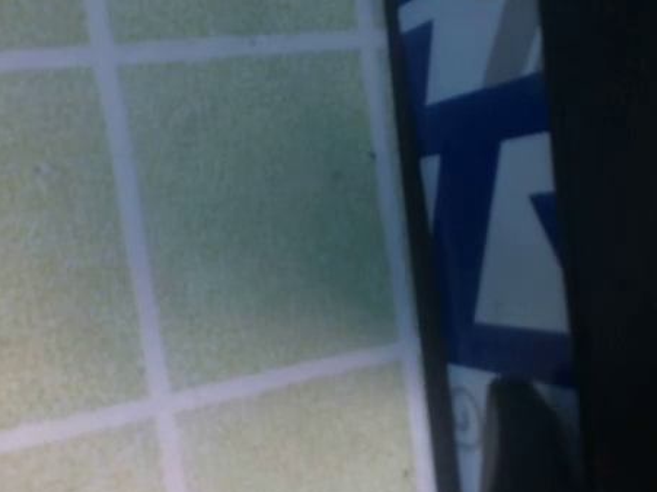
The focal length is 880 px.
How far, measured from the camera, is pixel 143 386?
12.1 cm

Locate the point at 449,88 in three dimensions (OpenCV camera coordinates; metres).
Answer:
(0.017, -0.022, 0.125)

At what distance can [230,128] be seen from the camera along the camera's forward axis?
0.416 ft

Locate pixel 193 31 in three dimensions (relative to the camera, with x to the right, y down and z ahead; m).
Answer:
(-0.019, -0.030, 0.125)

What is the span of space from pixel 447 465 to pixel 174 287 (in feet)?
0.17

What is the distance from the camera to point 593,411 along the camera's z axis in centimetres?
10.6

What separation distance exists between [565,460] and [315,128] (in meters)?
0.06

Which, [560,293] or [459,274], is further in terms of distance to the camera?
[459,274]

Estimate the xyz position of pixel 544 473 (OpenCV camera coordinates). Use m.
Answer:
(0.022, 0.023, 0.088)

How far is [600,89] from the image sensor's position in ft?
0.35

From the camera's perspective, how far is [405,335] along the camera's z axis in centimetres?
13.8

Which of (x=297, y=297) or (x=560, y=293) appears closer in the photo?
(x=560, y=293)

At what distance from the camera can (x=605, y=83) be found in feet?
0.35

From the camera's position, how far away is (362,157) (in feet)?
0.44

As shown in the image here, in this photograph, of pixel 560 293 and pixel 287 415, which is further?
pixel 287 415

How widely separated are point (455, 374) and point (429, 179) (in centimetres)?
3.0

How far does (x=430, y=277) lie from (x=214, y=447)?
1.67 inches

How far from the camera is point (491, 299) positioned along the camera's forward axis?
122 millimetres

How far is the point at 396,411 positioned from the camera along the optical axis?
5.39 inches

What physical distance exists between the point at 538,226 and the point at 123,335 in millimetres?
57
